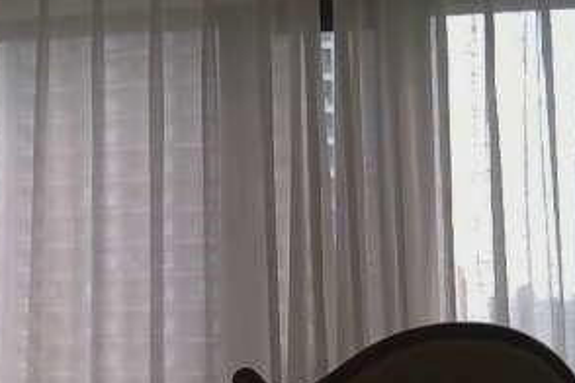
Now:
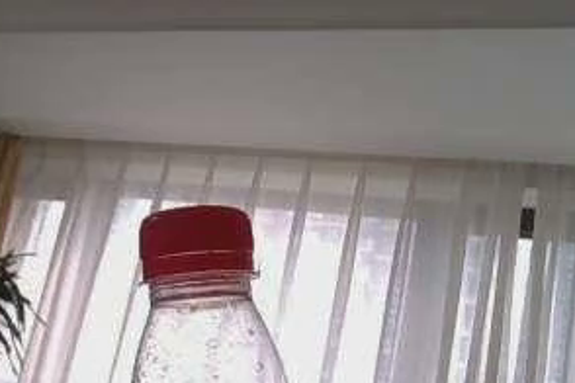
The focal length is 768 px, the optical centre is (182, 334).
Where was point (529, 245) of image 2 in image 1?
[331, 37]
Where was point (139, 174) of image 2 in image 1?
out of view
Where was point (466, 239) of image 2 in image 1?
[270, 40]
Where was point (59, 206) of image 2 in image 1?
out of view
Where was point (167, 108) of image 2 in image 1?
out of view
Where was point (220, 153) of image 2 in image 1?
out of view
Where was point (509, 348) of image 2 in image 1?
[327, 146]
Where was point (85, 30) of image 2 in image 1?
out of view
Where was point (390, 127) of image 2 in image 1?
out of view
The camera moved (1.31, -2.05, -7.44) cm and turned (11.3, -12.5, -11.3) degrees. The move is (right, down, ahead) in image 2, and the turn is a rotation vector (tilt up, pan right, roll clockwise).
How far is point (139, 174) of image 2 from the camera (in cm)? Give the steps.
Match in image 1: out of view, so can't triangulate
Depth ≈ 296.6 cm
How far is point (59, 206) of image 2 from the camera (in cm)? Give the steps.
Match in image 1: out of view, so can't triangulate
Depth ≈ 304.0 cm
